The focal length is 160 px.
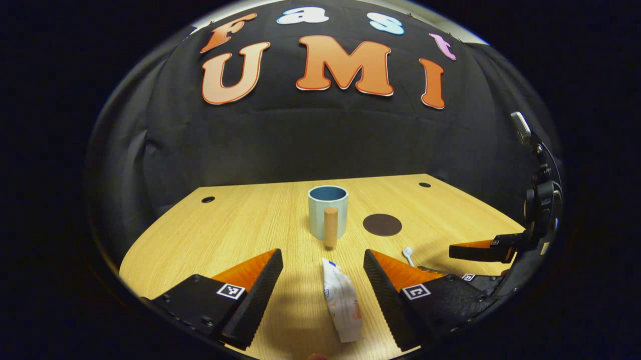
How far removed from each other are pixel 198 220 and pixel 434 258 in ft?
1.942

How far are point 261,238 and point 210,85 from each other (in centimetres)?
65.1

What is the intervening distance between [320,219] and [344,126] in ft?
1.379

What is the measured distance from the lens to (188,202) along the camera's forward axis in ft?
1.483

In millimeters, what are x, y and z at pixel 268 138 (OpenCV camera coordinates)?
(-194, -196, 549)

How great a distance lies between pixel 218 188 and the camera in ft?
1.896

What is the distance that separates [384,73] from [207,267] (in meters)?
0.849

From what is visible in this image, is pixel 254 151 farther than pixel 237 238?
Yes

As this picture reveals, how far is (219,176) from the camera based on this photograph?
593 millimetres

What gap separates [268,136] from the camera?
0.546 metres

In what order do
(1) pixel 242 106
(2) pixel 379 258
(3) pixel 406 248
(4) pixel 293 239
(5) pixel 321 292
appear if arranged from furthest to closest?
(1) pixel 242 106
(4) pixel 293 239
(3) pixel 406 248
(5) pixel 321 292
(2) pixel 379 258

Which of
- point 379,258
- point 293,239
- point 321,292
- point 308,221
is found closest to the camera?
point 379,258

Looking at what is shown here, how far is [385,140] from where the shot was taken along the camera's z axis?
23.11 inches

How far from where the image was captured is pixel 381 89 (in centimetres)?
47.8

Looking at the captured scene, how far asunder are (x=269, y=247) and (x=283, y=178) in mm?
390

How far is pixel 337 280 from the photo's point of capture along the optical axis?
18.8 cm

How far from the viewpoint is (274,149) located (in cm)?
57.2

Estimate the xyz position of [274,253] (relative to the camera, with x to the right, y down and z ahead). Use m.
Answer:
(-0.044, 0.073, 0.132)

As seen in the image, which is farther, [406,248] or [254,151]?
[254,151]

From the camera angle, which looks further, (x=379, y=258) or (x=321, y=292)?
(x=321, y=292)

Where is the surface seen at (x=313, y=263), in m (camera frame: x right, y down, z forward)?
(-0.014, 0.156, 0.249)

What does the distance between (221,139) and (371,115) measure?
1.950 feet

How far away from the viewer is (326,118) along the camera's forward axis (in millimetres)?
534
